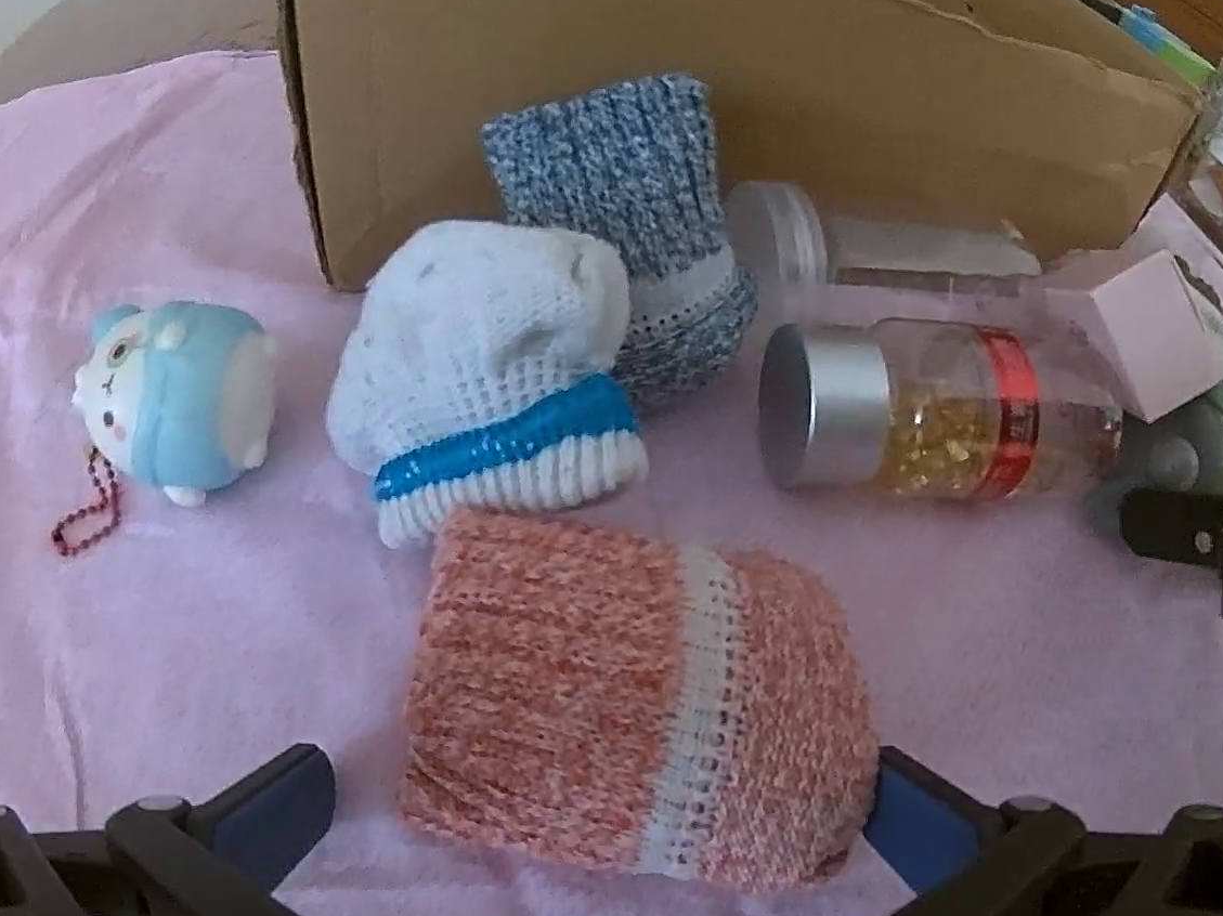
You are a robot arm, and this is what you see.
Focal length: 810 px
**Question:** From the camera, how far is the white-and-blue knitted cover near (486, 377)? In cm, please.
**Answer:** ~14.5 cm.

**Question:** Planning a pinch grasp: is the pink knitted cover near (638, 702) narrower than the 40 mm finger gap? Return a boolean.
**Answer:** False

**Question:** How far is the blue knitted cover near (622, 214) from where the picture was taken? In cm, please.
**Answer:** ~16.3 cm.

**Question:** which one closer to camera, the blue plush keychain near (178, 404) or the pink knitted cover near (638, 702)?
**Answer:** The pink knitted cover.

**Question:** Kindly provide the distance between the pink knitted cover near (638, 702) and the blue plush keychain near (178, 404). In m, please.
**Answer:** ~0.113 m.

